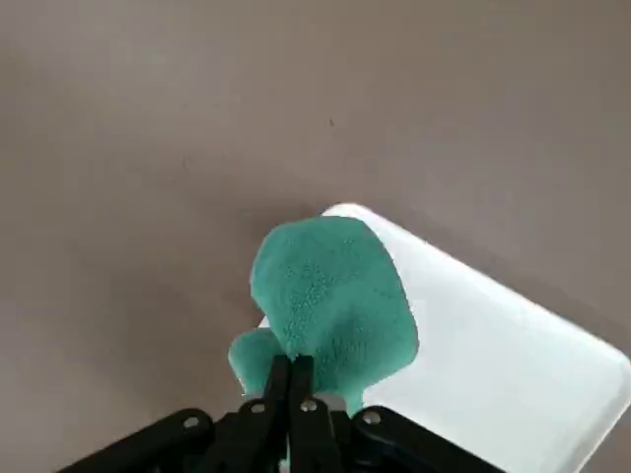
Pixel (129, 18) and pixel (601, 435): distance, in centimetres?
60.4 cm
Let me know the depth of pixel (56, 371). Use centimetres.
44.4 cm
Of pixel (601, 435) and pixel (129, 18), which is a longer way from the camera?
pixel (129, 18)
